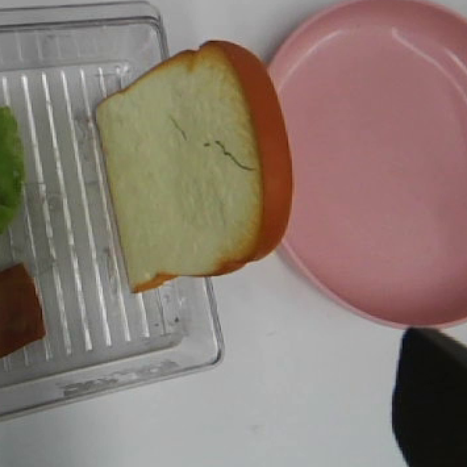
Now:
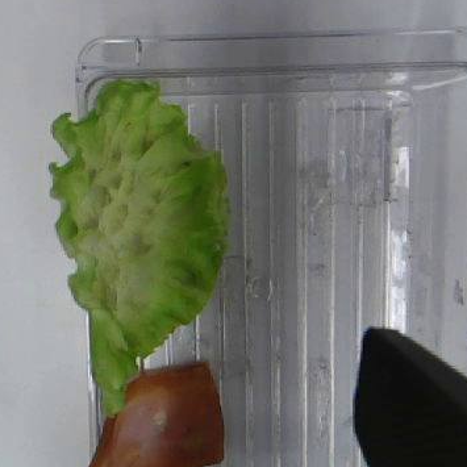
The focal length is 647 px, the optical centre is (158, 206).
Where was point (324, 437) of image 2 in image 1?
[117, 308]
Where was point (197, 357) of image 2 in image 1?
[14, 260]
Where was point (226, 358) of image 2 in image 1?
[36, 259]
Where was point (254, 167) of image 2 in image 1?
[36, 119]
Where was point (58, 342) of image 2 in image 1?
out of view
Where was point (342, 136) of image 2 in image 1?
[92, 93]
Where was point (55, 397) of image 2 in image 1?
out of view
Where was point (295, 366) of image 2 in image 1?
[88, 257]
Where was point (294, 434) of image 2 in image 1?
[95, 309]
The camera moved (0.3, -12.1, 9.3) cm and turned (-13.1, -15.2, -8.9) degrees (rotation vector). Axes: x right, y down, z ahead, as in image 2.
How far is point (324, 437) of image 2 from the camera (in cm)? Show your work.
Match in image 1: (117, 308)
Lens distortion: small
With the camera's turn undone = (117, 308) rotated by (13.1, 15.2, 8.9) degrees = (286, 165)
Parallax in y = 165 − 437 = -272 px
Pixels from centre = 165 − 206 = -41 px
Depth = (focal length × move down − pixels from centre × move ahead) / parallax = (647 × (-12.1) − (-41) × 9.3) / (-272) = (-7828.7 − (-381.3)) / (-272) = -7447.4 / (-272) = 27.4 cm
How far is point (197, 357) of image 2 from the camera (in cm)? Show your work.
Match in image 1: (14, 260)
Lens distortion: small
With the camera's turn undone = (14, 260) rotated by (13.1, 15.2, 8.9) degrees = (193, 102)
Parallax in y = 102 − 357 = -255 px
Pixels from centre = 102 − 206 = -104 px
Depth = (focal length × move down − pixels from centre × move ahead) / parallax = (647 × (-12.1) − (-104) × 9.3) / (-255) = (-7828.7 − (-967.2)) / (-255) = -6861.5 / (-255) = 26.9 cm
